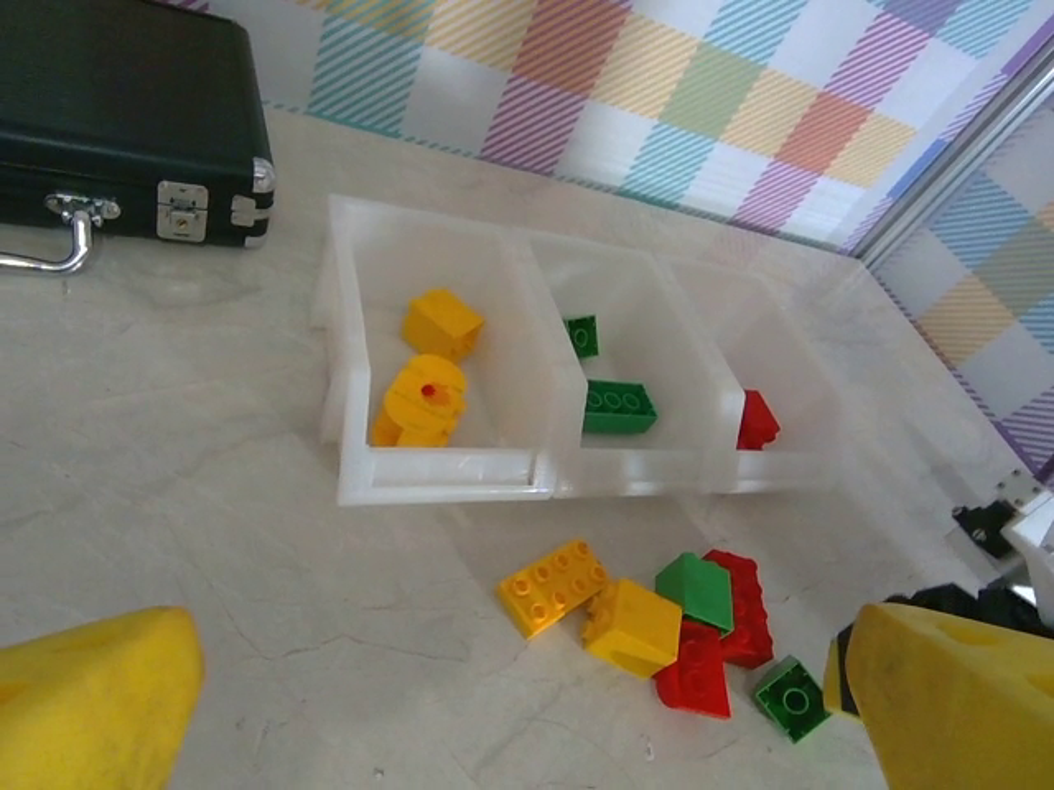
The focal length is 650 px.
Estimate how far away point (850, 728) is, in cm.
38.1
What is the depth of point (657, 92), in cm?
67.3
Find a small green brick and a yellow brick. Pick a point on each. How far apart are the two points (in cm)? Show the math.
Small green brick: at (694, 583), depth ≈ 36.4 cm
Yellow brick: at (539, 593), depth ≈ 34.5 cm
Difference in the image plane ≈ 8.8 cm
Depth difference = 36.4 − 34.5 = 1.9 cm
Distance = √(difference in the image plane² + depth difference²) = √(8.8² + 1.9²) = 9.0 cm
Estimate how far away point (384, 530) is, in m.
0.345
